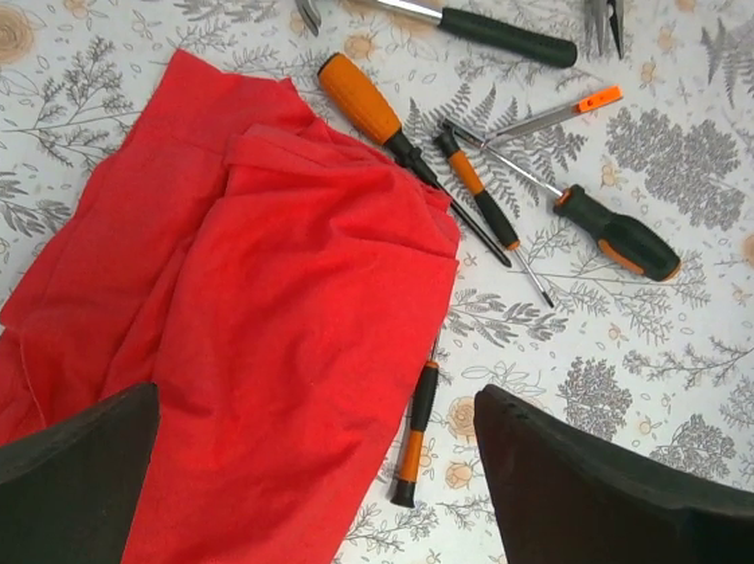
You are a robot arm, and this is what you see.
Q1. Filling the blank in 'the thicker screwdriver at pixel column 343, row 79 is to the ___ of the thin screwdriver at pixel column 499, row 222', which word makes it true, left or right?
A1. Left.

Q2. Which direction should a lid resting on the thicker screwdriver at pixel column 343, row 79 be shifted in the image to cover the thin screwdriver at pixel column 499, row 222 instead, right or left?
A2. Right.

